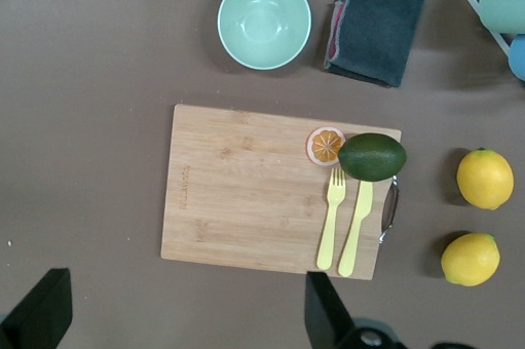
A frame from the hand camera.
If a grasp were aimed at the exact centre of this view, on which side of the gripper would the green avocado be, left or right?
right

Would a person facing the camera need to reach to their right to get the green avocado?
no

